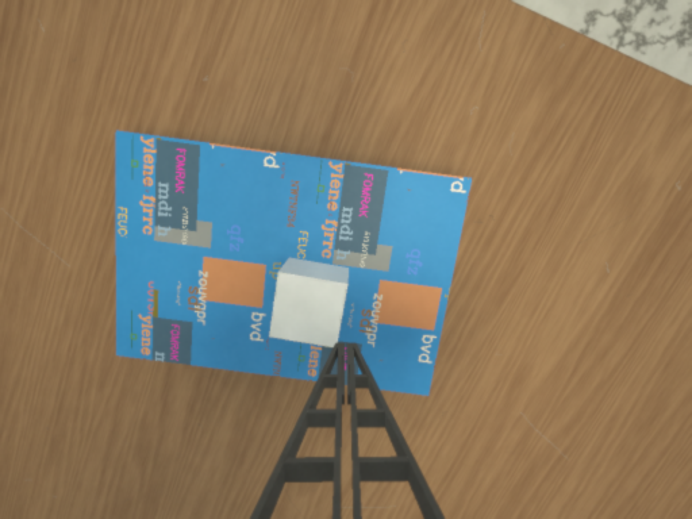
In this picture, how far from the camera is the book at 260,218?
That's 8.6 inches.
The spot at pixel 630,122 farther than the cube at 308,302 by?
Roughly 1.5 inches farther from the camera.
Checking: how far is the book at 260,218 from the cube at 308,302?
It's about 2.4 inches.
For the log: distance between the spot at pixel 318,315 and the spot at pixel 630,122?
Somewhere around 8.6 inches.
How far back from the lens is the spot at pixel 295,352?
It's roughly 9.3 inches from the lens.
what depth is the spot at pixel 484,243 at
Somewhere near 9.7 inches.
